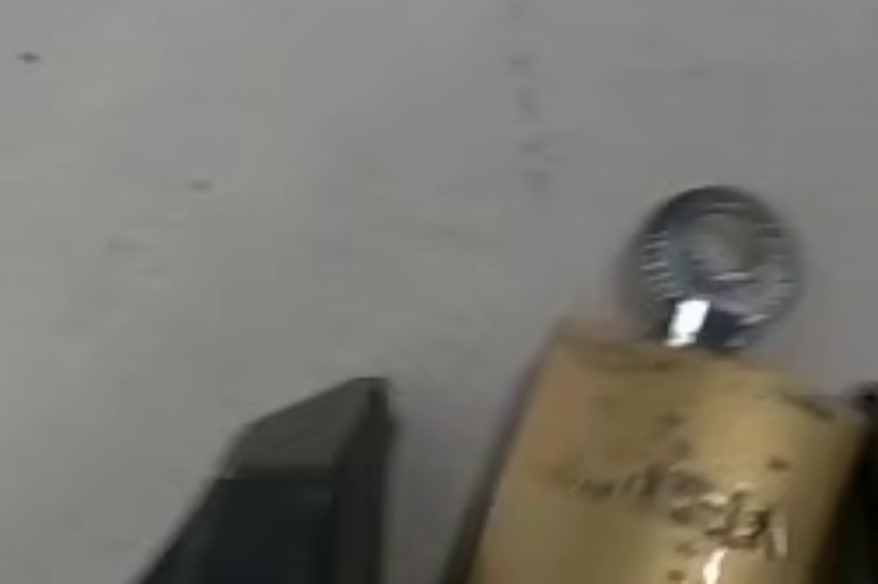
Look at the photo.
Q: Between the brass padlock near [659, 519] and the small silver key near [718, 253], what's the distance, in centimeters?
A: 2.6 centimeters
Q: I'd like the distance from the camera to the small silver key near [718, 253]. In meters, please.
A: 0.107 meters
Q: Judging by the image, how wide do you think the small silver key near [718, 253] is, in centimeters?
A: 1.4 centimeters
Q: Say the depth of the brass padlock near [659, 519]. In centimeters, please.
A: 9.0 centimeters
